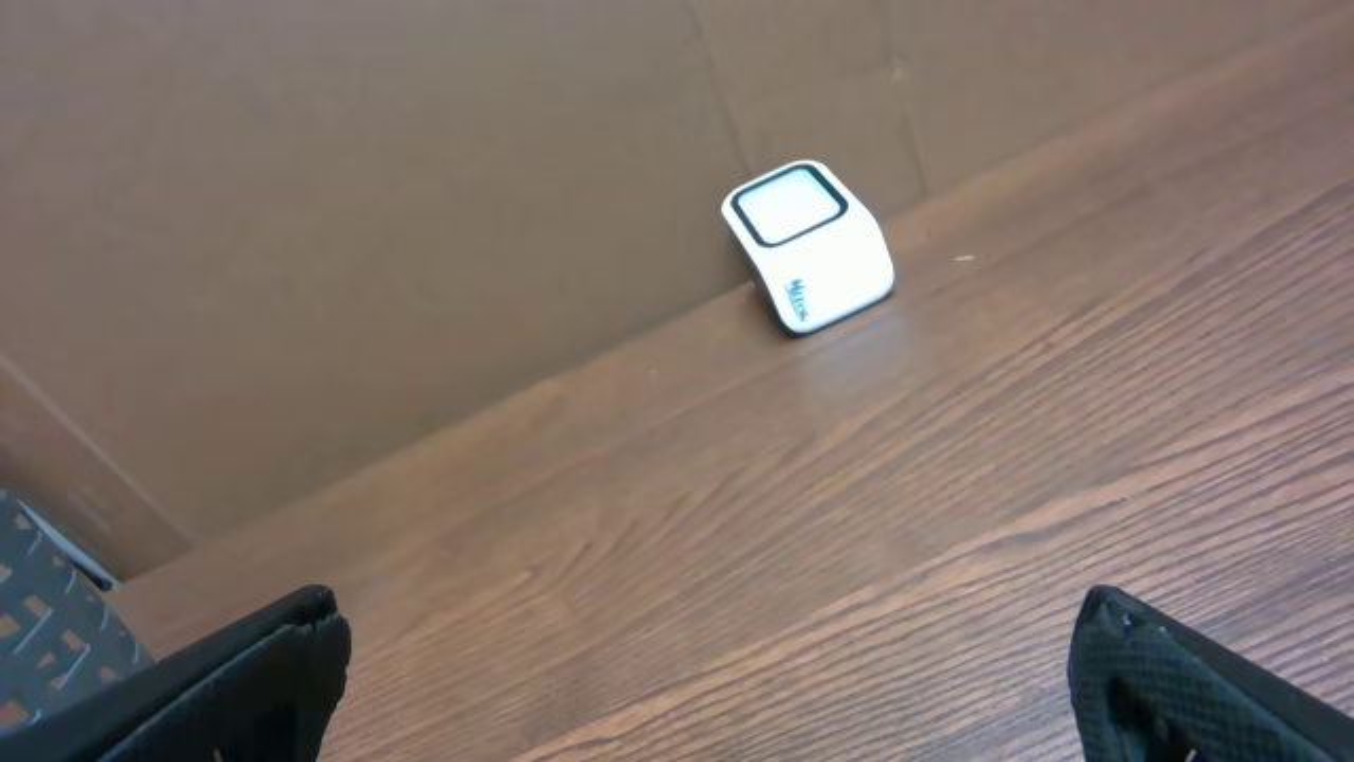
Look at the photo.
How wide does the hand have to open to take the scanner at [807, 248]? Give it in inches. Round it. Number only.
4
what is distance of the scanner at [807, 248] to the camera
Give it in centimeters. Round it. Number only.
49
